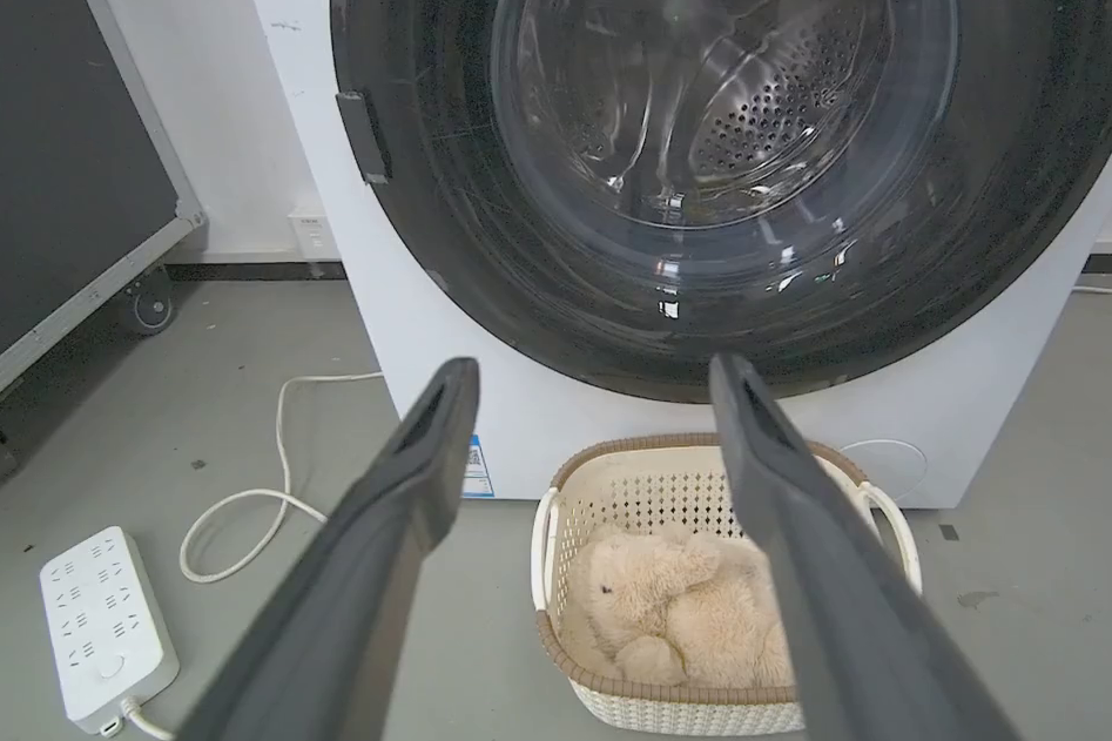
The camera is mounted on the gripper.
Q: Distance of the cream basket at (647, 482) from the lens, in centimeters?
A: 59.5 cm
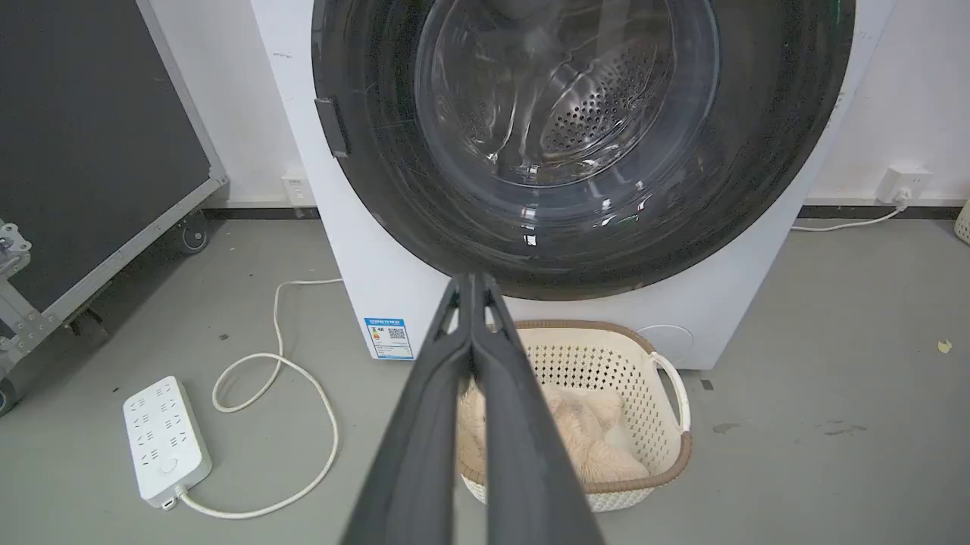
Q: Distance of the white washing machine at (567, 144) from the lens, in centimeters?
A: 45.3 cm
